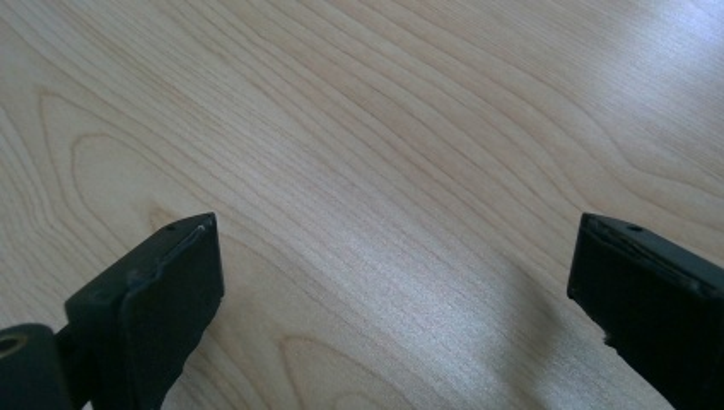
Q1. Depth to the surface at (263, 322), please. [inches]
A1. 4.0in

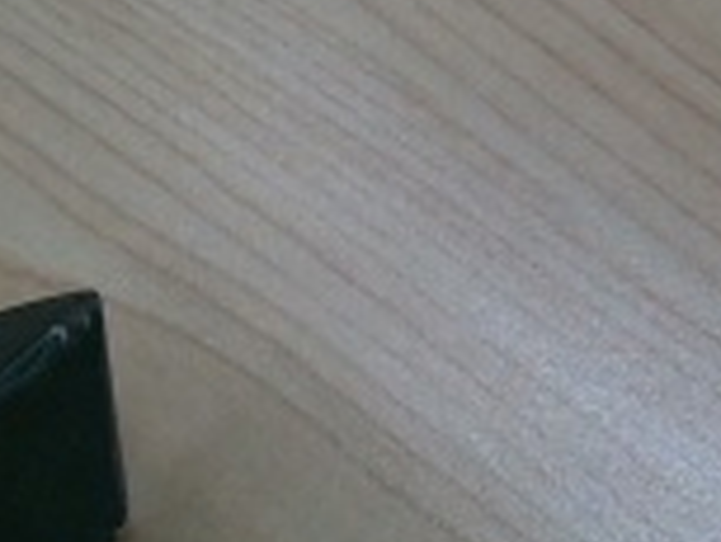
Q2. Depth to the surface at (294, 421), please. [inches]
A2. 4.2in

